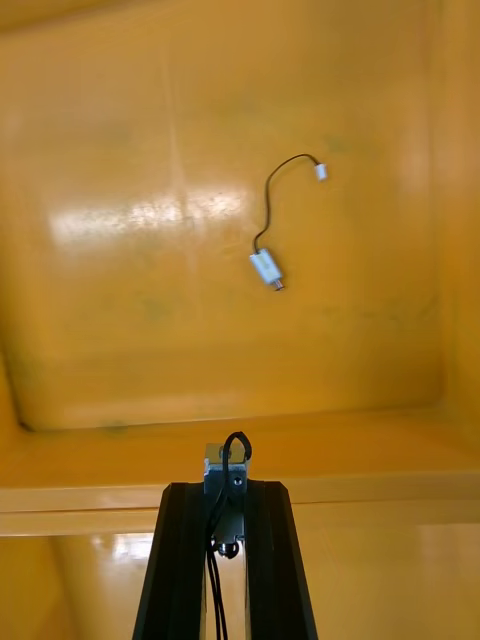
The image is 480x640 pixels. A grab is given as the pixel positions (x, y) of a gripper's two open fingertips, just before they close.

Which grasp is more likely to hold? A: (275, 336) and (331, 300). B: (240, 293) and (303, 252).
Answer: B

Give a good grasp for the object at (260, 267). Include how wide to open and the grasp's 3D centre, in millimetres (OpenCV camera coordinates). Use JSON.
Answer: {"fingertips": [[247, 284], [292, 256]], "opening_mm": 33, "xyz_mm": [25, -25, 247]}

